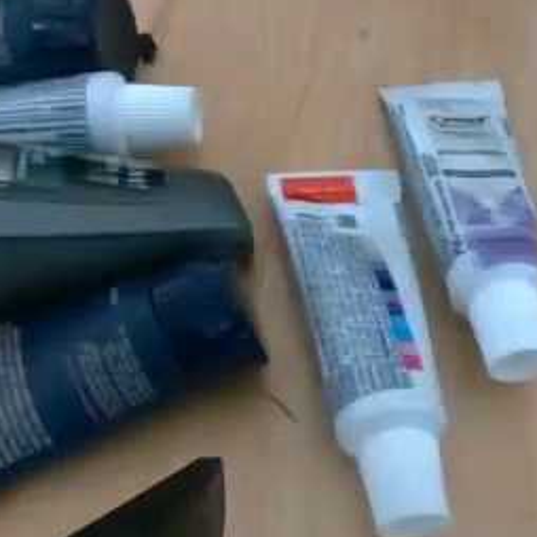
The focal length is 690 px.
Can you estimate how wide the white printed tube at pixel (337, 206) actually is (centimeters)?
2.5 cm
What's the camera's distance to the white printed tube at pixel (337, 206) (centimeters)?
18.0 cm
